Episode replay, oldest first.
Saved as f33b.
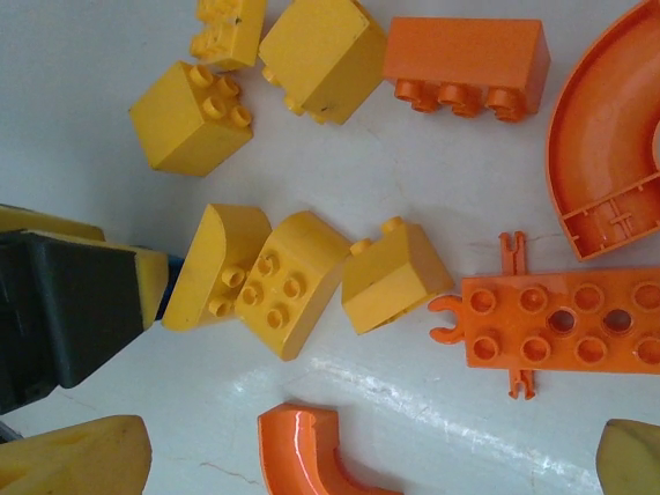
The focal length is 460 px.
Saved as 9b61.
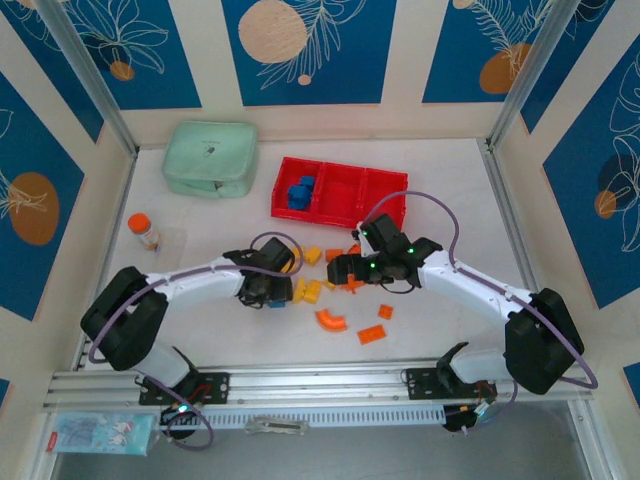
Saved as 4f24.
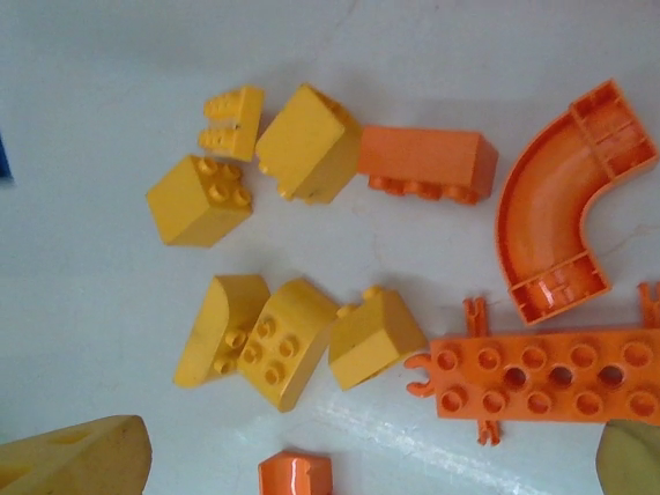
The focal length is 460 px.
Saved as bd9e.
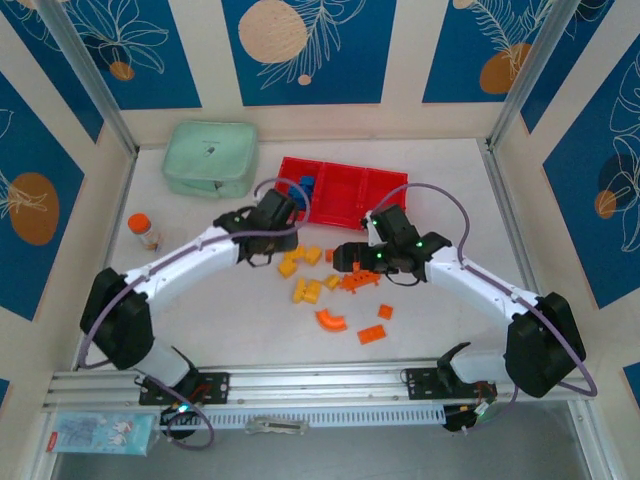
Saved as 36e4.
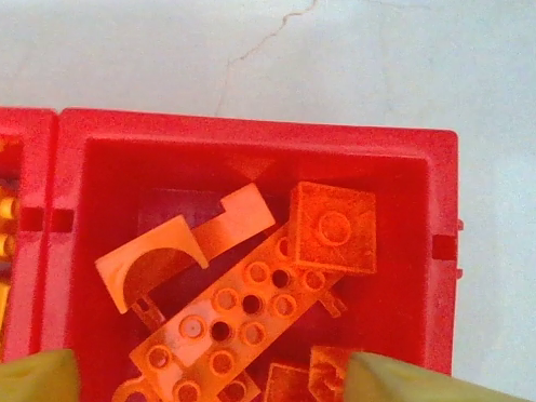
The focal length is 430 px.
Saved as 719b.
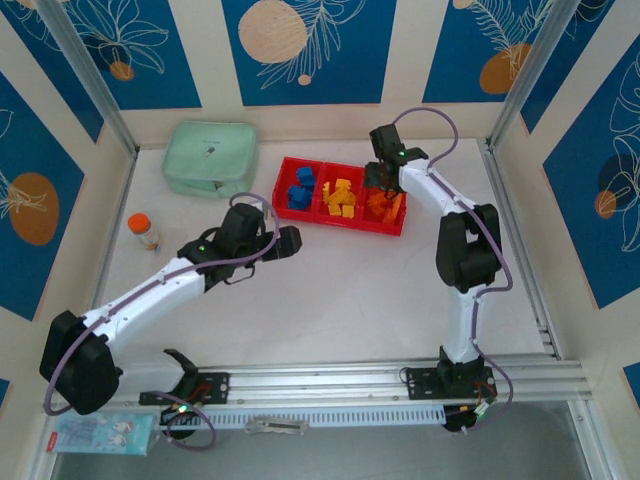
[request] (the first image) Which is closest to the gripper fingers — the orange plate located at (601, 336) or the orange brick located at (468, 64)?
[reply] The orange plate.
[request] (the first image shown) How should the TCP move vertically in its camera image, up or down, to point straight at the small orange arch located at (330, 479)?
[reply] Down.
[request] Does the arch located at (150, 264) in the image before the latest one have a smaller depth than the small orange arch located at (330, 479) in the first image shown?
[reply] Yes.
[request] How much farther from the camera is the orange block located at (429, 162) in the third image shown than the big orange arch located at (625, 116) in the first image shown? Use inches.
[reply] 1.2 in.
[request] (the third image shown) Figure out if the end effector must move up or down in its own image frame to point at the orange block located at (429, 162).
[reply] Up.
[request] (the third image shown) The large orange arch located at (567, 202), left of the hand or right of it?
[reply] Right.
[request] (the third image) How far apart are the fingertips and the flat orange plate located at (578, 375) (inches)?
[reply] 3.7 in.
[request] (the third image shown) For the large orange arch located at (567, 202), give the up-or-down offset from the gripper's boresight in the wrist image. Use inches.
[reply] Up by 0.9 in.
